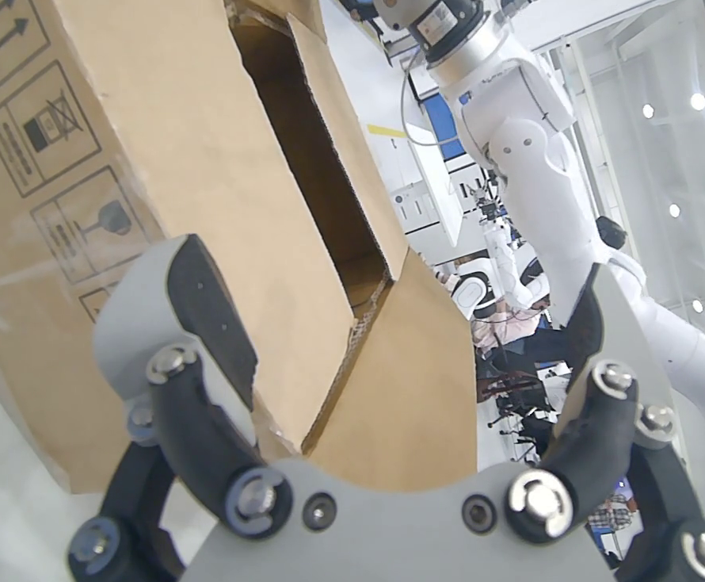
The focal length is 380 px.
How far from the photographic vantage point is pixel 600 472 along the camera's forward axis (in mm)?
64

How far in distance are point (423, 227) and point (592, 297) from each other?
3101mm

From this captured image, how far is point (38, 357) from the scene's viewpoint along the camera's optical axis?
18.7 centimetres

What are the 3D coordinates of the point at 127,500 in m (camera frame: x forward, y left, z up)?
(0.083, 0.044, -0.041)

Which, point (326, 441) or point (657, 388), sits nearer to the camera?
point (657, 388)

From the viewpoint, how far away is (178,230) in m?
0.141

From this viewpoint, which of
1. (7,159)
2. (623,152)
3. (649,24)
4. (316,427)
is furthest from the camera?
(623,152)

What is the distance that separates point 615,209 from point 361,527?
7339 mm

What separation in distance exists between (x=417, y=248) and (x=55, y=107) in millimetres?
3215

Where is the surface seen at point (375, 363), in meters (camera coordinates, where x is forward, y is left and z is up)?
(0.249, -0.015, -0.046)

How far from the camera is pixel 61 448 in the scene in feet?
0.699

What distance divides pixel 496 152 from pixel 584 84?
6929 mm

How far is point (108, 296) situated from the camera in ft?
0.514

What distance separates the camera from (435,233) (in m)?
3.046

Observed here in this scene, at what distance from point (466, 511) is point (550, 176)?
32.0cm

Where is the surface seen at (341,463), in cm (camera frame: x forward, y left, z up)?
(18.6, 0.4, -8.0)

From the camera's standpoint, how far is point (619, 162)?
5.432 metres

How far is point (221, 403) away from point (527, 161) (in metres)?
0.318

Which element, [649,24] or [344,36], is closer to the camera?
[344,36]

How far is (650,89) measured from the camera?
462.7 centimetres

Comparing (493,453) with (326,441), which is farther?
(493,453)

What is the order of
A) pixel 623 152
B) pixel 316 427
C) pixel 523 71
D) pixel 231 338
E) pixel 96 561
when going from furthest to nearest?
1. pixel 623 152
2. pixel 523 71
3. pixel 316 427
4. pixel 231 338
5. pixel 96 561

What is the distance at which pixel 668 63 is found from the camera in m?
4.130
